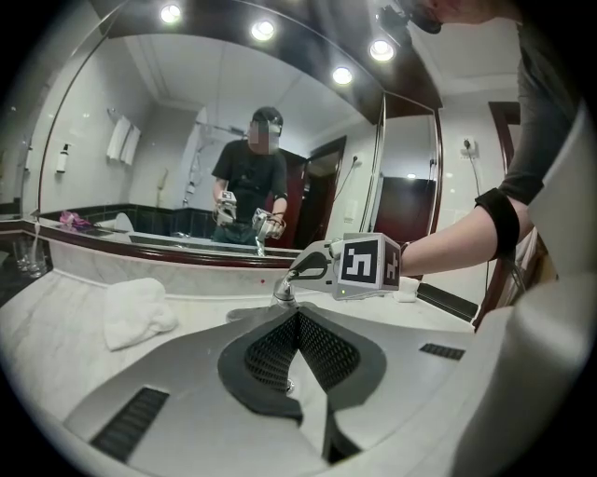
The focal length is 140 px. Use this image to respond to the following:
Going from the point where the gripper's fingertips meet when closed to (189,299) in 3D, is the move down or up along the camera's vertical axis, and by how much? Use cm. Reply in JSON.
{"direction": "down", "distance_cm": 11.2}

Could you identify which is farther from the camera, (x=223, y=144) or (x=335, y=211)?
(x=223, y=144)

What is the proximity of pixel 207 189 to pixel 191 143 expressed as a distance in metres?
0.71

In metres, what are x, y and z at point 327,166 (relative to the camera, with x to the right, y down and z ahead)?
(0.349, -0.786, 1.433)

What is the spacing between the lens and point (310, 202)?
5.920 feet

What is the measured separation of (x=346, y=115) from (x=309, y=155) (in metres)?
0.74

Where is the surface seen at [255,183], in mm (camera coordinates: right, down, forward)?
(-287, -374, 928)

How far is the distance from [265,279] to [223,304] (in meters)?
0.14

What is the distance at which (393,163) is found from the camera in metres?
1.51

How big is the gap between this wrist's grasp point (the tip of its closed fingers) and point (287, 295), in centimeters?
22.9

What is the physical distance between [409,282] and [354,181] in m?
0.85

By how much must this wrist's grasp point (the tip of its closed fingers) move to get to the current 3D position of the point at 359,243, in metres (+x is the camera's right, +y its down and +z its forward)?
(0.072, -0.046, 0.058)

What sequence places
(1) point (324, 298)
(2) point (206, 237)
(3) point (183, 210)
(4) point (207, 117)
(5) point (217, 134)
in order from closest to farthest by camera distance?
1. (1) point (324, 298)
2. (4) point (207, 117)
3. (5) point (217, 134)
4. (3) point (183, 210)
5. (2) point (206, 237)

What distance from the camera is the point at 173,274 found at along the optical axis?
0.932 ft

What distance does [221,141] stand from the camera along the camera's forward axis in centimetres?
164.7

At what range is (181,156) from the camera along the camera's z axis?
1.14m

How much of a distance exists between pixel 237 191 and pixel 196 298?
2.499 ft

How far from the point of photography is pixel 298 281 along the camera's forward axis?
0.26 m

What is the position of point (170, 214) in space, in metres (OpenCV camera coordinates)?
(-1.403, -0.253, 1.250)

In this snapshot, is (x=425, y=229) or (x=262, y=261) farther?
(x=425, y=229)

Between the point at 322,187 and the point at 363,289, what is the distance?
1.57 meters

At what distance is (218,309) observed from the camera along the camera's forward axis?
31.1 cm

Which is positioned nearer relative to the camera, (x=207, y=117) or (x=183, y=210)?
(x=207, y=117)

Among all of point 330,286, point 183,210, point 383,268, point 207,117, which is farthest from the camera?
point 183,210

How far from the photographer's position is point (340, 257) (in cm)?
19.9

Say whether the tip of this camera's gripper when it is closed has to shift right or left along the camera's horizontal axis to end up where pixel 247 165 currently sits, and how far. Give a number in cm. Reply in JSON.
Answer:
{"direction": "left", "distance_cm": 33.7}

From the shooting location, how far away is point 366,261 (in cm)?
15.3
